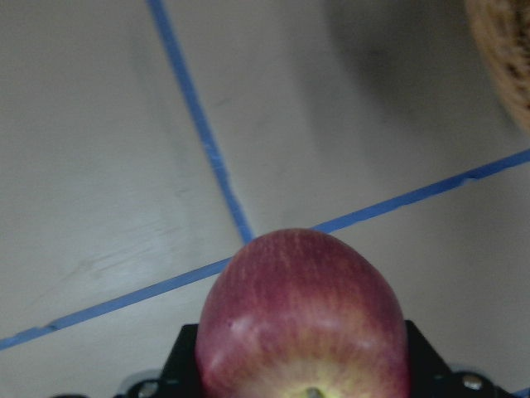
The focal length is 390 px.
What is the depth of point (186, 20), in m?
0.254
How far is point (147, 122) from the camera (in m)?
0.273
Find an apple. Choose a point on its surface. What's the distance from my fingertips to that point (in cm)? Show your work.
Where the fingertips would meet: pixel (295, 337), depth ≈ 16.0 cm
Apple: pixel (302, 321), depth ≈ 11.0 cm
Forward = object depth - fingertip depth = 11.0 - 16.0 = -5.0 cm
Right of the fingertips ≈ -0.2 cm
Down from the fingertips ≈ -2.3 cm
Straight-line distance = √(forward² + right² + down²) = √((-5.0)² + (-0.2)² + (-2.3)²) = 5.5 cm
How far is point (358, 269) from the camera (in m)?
0.126
